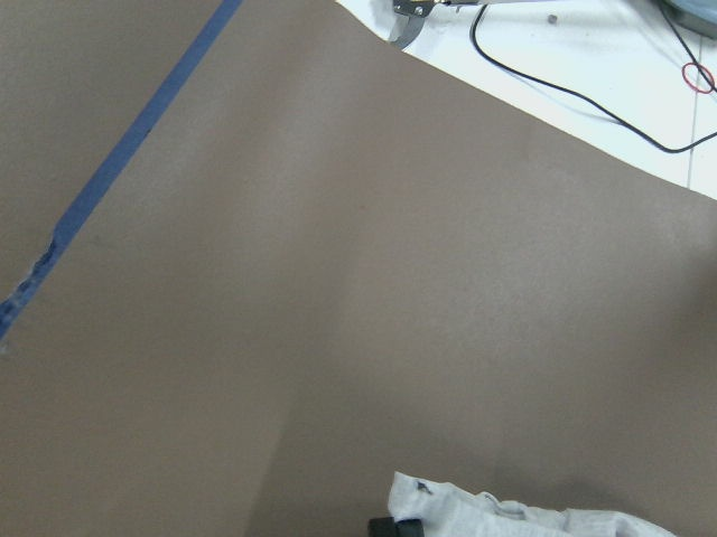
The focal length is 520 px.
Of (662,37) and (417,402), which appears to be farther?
(662,37)

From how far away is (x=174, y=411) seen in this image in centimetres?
22.3

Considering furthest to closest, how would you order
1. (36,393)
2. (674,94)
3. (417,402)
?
(674,94)
(417,402)
(36,393)

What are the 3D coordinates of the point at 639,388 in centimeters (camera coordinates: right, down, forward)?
(15.2, 6.4, 28.3)

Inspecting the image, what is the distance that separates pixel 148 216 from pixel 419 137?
0.158 m

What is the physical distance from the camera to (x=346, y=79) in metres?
0.311

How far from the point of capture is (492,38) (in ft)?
1.682

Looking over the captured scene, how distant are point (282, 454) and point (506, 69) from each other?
427 mm

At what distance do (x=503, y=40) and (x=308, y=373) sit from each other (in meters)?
0.423

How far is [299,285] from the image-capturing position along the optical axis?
0.257m

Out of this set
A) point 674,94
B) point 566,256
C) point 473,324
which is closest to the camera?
point 473,324

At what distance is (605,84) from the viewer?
53.0 centimetres

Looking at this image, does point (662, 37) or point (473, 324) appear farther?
point (662, 37)

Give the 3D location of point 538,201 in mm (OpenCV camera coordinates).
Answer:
(107, -42, 313)

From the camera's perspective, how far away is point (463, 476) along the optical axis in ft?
0.793

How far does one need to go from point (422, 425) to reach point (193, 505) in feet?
0.347

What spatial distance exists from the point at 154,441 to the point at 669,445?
257 millimetres

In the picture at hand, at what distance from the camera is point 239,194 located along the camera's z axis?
26.7cm

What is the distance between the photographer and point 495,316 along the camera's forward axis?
10.94 inches

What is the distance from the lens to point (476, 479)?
0.796 feet

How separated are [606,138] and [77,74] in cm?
45.1

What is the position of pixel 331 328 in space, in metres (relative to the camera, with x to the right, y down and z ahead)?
(-0.014, 0.028, 0.253)

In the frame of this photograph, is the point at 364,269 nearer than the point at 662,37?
Yes
